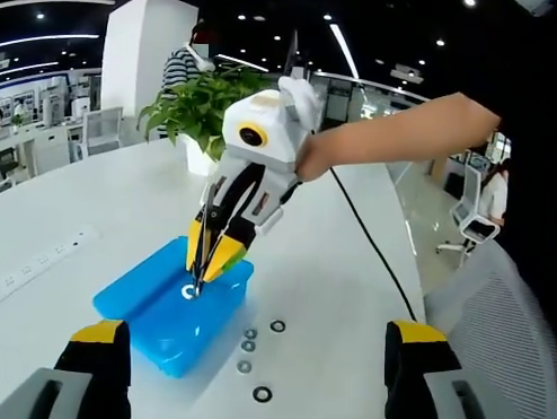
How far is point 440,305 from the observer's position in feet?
1.001

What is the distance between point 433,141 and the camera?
0.242 meters

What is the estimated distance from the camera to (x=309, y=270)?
1.236 feet

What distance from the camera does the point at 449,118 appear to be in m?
0.222

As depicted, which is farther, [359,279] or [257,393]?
[359,279]

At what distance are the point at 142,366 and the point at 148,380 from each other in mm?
18

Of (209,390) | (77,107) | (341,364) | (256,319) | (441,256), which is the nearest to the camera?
(209,390)

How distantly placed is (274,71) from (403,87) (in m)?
3.202

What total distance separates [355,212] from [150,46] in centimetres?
321.0

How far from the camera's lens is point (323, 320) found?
0.939 feet

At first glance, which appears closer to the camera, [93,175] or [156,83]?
[93,175]

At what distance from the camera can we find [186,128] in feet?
1.793

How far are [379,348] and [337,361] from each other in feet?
0.212

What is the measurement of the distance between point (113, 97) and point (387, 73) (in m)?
5.796

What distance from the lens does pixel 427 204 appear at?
323.0cm

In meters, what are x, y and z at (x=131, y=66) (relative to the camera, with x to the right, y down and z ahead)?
(-1.818, -1.871, 2.206)

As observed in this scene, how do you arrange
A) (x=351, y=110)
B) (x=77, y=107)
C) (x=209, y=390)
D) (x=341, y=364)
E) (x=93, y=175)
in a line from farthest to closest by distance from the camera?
(x=351, y=110) > (x=77, y=107) > (x=93, y=175) > (x=341, y=364) > (x=209, y=390)

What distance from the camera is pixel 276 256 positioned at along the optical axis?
0.397m

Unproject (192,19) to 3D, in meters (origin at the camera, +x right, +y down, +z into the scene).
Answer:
(-1.195, -2.864, 2.550)

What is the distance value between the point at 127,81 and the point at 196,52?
1.874m

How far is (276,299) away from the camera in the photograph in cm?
31.0

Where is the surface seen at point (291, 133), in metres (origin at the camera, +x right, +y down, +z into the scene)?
(0.012, -0.065, 0.198)

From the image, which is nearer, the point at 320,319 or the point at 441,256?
the point at 320,319
